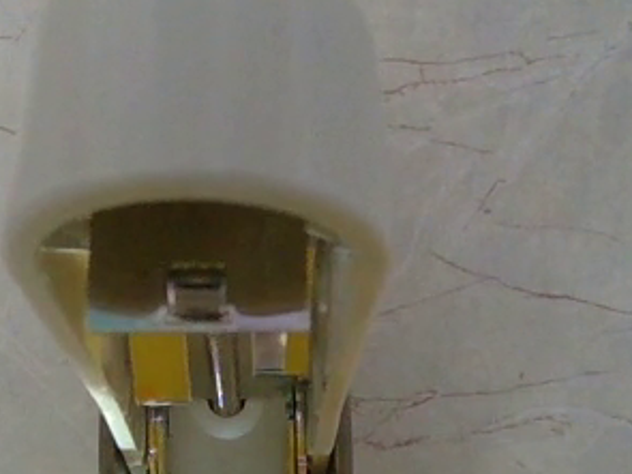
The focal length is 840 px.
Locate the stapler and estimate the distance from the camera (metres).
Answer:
(193, 93), 0.053 metres

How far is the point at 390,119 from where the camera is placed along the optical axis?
4.33 inches

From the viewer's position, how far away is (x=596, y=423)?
0.374ft

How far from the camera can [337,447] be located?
10.3cm

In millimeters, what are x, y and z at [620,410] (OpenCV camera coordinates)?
(40, 23, 114)

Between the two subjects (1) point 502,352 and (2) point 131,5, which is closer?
(2) point 131,5

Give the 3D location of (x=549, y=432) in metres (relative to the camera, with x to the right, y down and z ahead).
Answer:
(0.031, 0.026, 0.114)

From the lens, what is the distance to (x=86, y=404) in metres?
0.11

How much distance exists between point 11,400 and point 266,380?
45mm

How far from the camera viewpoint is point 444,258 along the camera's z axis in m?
0.11

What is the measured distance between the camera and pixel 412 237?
0.365ft

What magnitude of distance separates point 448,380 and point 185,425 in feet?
0.13

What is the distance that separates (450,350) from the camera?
112 mm

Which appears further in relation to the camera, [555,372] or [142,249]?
[555,372]

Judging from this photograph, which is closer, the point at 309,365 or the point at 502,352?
the point at 309,365

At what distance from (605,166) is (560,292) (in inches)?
0.66

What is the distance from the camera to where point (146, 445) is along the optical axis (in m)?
0.09
